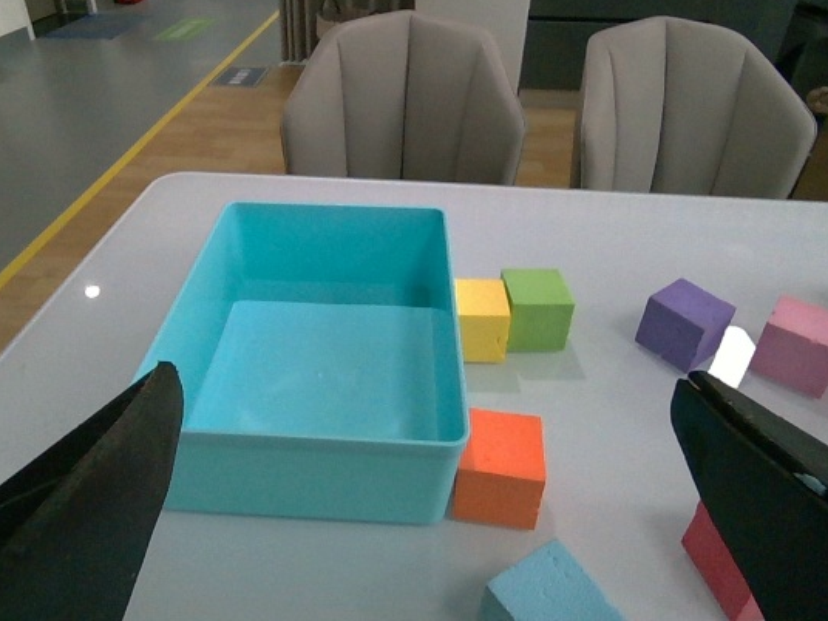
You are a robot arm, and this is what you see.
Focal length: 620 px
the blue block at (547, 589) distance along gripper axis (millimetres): 134
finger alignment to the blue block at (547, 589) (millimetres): 96 to the right, 274 down
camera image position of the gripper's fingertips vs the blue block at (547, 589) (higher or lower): higher
